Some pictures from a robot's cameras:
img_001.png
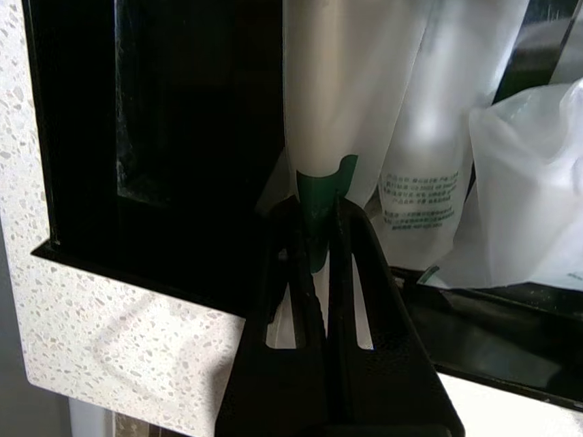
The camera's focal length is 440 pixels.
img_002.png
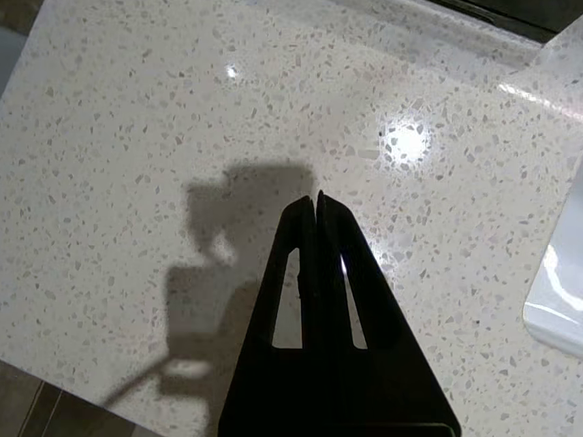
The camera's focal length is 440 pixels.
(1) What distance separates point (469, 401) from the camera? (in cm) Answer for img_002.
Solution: Point (469, 401) lies at roughly 23.7 cm from the camera.
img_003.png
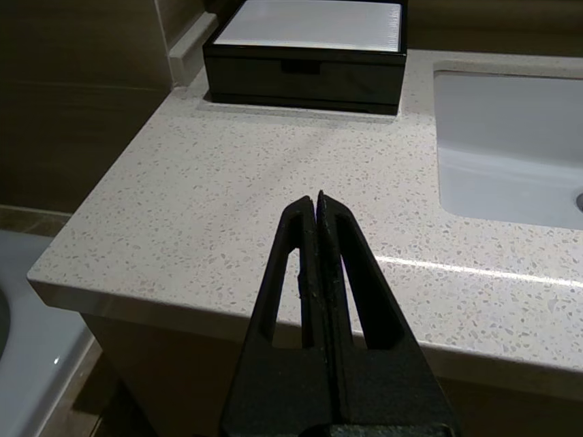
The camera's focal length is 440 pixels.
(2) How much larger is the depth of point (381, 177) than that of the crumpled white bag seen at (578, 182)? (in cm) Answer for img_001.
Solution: With the crumpled white bag seen at (578, 182) set to zero depth, point (381, 177) sits at 3.3 cm.
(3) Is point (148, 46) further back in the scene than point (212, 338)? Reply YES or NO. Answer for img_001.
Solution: NO
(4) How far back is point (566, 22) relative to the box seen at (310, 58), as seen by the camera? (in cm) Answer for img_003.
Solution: Subtracting the depth of the box seen at (310, 58) from that of point (566, 22) gives 15.4 cm.
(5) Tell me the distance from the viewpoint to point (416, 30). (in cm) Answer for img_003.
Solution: Seen from the camera, point (416, 30) lies at a depth of 66.2 cm.
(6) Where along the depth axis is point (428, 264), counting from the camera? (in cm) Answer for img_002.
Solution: The estimated depth of point (428, 264) from the camera is 24.3 cm.
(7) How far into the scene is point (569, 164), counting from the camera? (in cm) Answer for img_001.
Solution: Seen from the camera, point (569, 164) lies at a depth of 9.7 cm.
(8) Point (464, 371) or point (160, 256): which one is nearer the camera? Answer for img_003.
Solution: Of point (464, 371) and point (160, 256), the one in front from the camera's view is point (464, 371).
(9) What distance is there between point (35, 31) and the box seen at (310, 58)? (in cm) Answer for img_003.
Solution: Between point (35, 31) and the box seen at (310, 58), the distance is 36.3 cm.
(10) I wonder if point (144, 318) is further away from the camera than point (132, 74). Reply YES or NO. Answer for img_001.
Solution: YES
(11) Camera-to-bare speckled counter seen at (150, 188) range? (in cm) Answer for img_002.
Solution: The bare speckled counter seen at (150, 188) has a depth from the camera of 24.9 cm.
